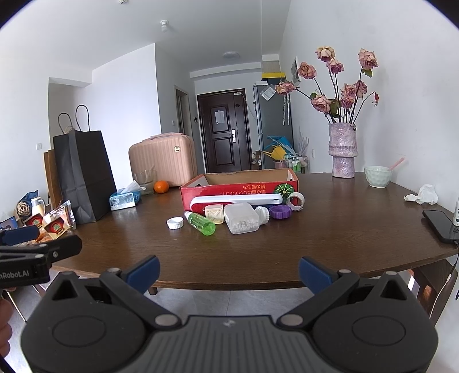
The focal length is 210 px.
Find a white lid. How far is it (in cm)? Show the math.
Position in the image: (263, 214)
Edge pixels: (260, 206), (266, 223)
Size in the image = √((266 − 260)² + (223 − 206)²) = 18 px
True size ≈ 4.0 cm
Depth = focal length × true size / size in the image = 210 × 4.0 / 18 = 46.7 cm
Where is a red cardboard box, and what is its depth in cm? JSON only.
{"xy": [249, 184], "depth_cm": 55.6}
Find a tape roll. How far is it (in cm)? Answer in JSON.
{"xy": [297, 194], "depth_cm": 51.2}
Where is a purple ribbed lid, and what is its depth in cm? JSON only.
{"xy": [279, 211], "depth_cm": 47.6}
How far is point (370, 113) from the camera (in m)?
0.789
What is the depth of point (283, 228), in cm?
43.9
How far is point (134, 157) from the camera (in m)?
0.902
